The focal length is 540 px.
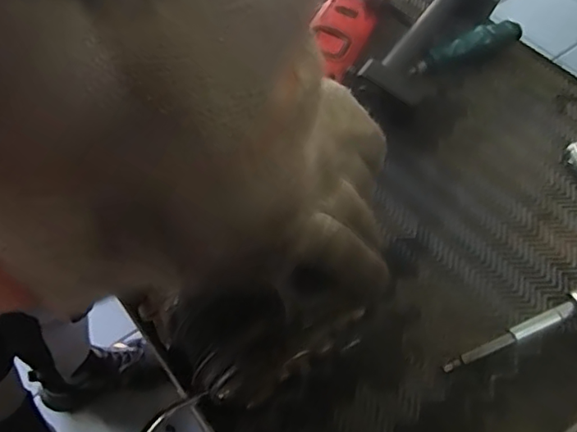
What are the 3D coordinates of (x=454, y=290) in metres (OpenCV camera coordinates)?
(0.124, 0.056, 0.403)

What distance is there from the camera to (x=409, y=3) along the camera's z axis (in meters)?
0.561

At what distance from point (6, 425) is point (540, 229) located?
1.890ft

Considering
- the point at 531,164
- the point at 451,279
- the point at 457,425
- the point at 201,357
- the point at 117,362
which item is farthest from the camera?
the point at 117,362

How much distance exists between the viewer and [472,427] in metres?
0.348

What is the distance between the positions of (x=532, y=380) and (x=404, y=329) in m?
0.090

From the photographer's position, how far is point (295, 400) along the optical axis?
0.353 m

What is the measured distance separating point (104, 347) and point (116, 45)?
3.768 ft

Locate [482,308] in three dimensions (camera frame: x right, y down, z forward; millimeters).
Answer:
(141, 67, 393)

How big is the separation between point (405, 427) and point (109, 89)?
1.004 ft

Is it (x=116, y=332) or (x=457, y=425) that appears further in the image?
(x=116, y=332)

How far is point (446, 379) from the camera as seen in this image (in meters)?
0.363

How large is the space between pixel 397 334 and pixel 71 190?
11.81 inches

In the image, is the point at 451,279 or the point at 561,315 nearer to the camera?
the point at 561,315

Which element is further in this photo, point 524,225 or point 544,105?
point 544,105

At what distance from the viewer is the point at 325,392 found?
14.03 inches

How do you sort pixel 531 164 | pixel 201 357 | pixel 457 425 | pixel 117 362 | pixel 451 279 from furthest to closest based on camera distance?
pixel 117 362, pixel 531 164, pixel 451 279, pixel 457 425, pixel 201 357

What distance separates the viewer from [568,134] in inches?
18.78

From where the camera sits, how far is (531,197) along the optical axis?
1.445ft

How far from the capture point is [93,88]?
4.21 inches

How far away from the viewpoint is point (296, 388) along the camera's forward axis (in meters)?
0.358

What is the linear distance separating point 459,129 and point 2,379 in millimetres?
507

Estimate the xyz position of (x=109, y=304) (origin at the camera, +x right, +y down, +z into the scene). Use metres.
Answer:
(-0.350, 0.174, 1.079)
